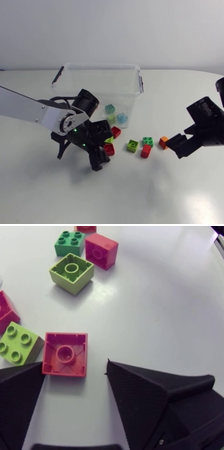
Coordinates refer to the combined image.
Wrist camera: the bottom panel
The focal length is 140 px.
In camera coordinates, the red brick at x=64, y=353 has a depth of 4.1 in.
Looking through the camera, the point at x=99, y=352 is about 4.8 in away.
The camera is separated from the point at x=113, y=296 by 5.5 in.
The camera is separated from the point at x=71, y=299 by 5.2 in.
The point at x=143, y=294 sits 5.8 in from the camera.
